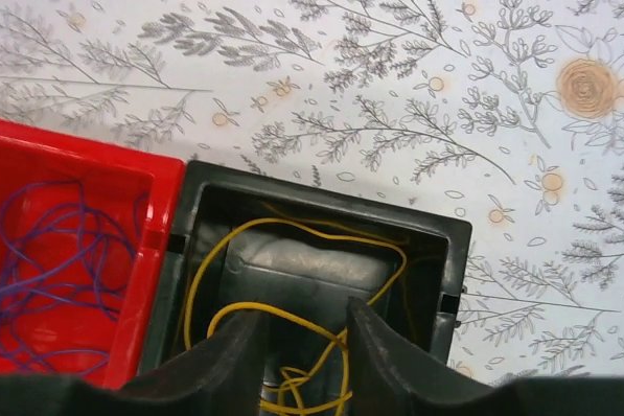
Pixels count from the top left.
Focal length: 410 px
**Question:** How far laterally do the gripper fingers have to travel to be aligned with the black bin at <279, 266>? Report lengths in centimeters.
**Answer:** Left by 1.7 cm.

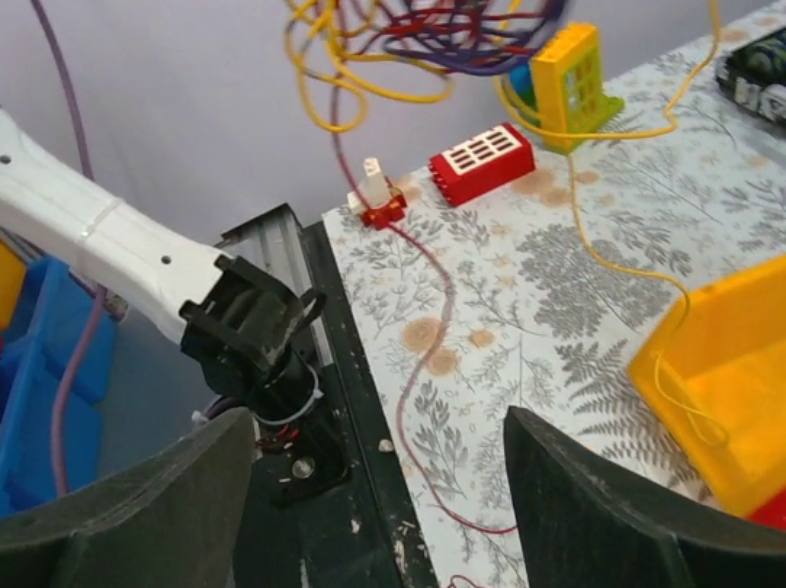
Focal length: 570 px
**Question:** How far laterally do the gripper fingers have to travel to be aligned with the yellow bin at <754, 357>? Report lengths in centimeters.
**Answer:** Right by 25.8 cm.

